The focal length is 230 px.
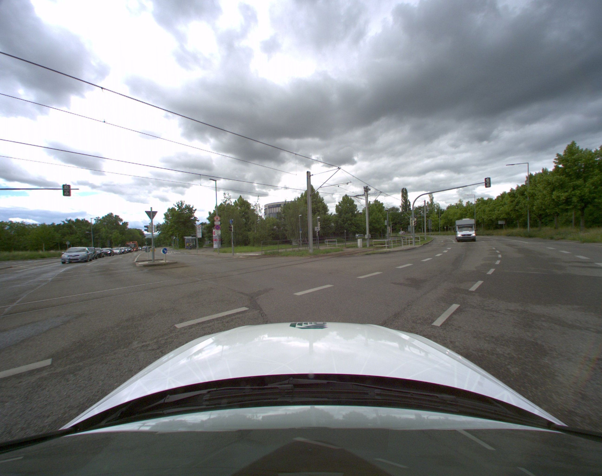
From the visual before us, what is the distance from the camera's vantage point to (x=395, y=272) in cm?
895

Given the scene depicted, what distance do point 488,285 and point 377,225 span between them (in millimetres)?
51838

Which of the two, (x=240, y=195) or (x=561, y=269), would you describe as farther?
(x=240, y=195)

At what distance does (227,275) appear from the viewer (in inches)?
396

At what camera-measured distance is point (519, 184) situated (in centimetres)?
4004

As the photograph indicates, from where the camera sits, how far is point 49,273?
1330 centimetres

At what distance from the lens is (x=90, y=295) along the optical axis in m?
7.22

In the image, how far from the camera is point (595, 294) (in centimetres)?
511

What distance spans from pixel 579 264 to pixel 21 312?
1804cm

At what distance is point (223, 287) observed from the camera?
7.47 meters

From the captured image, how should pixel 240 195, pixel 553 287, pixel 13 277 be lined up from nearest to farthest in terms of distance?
pixel 553 287 → pixel 13 277 → pixel 240 195

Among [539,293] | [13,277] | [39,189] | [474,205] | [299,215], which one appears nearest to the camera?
[539,293]

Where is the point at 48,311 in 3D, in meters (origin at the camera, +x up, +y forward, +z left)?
(-1.81, 5.52, 6.29)

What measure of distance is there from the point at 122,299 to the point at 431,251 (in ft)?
60.6

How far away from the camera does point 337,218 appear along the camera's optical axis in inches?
2085

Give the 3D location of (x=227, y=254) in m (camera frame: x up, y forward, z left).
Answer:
(-1.89, 24.51, 8.49)

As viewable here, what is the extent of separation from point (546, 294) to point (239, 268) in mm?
11855

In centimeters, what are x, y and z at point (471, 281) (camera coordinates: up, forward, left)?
(-134, 690, -509)

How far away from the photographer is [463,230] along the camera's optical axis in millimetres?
29367

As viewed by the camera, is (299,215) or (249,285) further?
(299,215)

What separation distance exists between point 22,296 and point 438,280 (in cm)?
1366

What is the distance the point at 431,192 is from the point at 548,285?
70.1 feet

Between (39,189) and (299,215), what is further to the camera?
(299,215)
